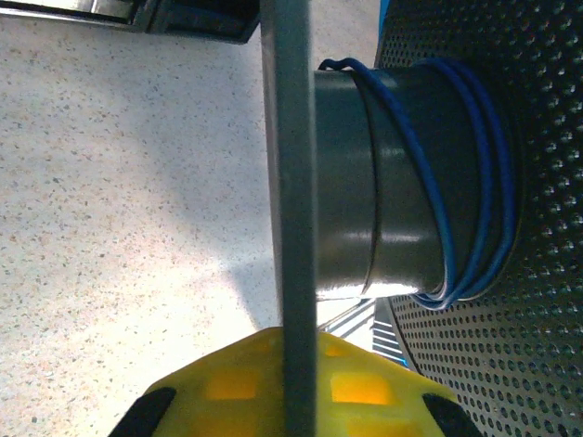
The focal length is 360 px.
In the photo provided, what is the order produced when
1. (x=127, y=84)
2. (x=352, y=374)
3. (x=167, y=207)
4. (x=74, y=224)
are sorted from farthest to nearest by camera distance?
(x=167, y=207) > (x=127, y=84) > (x=74, y=224) > (x=352, y=374)

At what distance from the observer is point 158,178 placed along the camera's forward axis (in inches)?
13.95

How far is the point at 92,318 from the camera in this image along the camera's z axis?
31.7 cm

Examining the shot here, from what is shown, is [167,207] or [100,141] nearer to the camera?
[100,141]

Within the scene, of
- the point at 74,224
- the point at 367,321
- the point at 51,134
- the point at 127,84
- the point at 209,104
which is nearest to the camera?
the point at 51,134

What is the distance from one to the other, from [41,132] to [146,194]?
0.327 ft

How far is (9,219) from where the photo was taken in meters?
0.261

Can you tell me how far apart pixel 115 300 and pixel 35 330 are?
0.065 metres

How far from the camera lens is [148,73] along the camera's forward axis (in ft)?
1.096

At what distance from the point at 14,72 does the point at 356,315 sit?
688 mm

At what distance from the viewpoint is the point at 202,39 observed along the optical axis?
14.77 inches

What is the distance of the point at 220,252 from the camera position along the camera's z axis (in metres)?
0.433

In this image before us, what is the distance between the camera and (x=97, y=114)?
0.302 metres

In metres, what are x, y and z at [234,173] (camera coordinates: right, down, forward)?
(-0.069, -0.055, 0.437)

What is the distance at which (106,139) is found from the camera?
310 mm

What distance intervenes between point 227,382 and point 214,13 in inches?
13.69

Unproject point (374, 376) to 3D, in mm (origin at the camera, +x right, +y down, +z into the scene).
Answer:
(16, 31, 70)

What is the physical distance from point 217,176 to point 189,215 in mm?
57

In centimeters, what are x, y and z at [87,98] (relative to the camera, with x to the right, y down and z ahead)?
(-16.7, -9.8, 29.4)

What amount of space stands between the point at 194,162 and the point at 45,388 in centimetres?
24.0

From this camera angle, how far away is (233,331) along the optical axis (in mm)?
466

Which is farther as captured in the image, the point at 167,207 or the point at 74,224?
the point at 167,207
